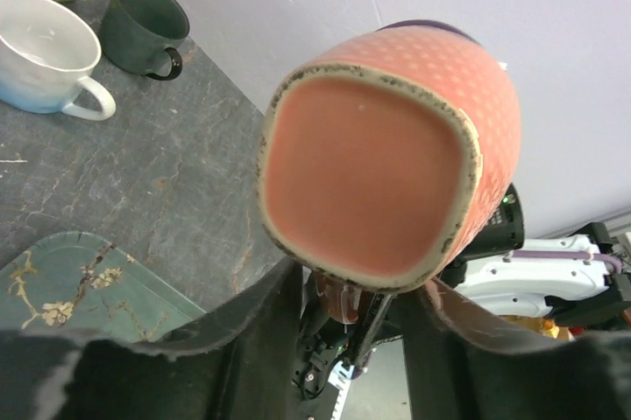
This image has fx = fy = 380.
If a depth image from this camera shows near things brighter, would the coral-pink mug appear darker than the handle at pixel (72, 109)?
no

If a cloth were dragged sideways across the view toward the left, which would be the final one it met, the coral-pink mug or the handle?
the handle

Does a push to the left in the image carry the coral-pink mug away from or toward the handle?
toward

